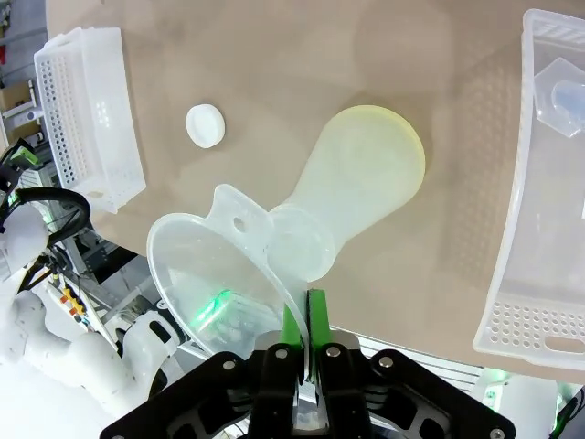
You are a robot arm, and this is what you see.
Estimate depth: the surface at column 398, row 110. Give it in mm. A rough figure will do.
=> approx. 277 mm
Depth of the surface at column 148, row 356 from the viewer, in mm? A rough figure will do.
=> approx. 639 mm
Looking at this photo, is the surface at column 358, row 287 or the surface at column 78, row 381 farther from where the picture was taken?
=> the surface at column 78, row 381
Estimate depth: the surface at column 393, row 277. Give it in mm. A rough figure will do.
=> approx. 366 mm
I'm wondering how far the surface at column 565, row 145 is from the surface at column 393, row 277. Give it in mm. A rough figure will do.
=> approx. 234 mm
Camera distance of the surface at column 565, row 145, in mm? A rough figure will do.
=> approx. 212 mm
